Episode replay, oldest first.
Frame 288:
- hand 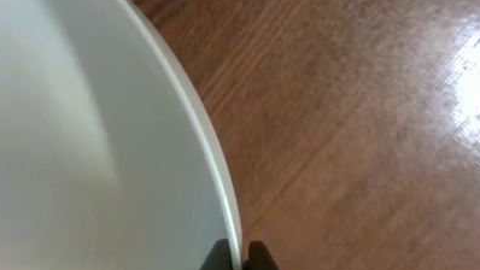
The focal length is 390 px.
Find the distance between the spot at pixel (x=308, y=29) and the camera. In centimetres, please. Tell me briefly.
Estimated at 15.4 cm.
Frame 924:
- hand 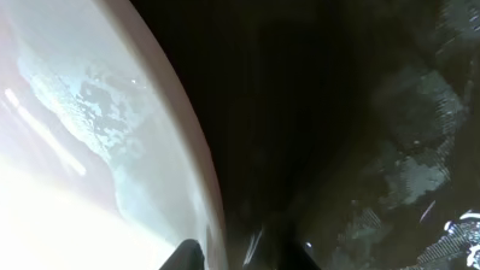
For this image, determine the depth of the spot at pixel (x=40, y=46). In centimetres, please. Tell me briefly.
Estimated at 9.2 cm.
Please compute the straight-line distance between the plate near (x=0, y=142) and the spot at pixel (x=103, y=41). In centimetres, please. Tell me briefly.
Around 5.1 cm, point to point.
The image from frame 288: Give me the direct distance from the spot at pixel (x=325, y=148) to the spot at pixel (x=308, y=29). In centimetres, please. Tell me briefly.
That's roughly 5.1 cm.
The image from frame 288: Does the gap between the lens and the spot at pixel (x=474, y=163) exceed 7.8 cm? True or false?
True.
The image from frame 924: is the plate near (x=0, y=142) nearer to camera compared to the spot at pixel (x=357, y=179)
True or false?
False.
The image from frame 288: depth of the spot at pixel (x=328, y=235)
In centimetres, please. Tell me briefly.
About 18.1 cm from the camera.
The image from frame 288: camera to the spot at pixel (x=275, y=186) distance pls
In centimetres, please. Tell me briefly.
Its depth is about 17.3 cm.
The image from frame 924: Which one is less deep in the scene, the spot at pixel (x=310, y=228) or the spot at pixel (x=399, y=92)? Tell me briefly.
Pretty sure it's the spot at pixel (x=399, y=92).
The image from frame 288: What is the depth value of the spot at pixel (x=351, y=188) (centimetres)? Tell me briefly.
The camera is 17.5 cm from the spot at pixel (x=351, y=188).
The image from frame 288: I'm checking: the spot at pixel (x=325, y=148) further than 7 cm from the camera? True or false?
True.
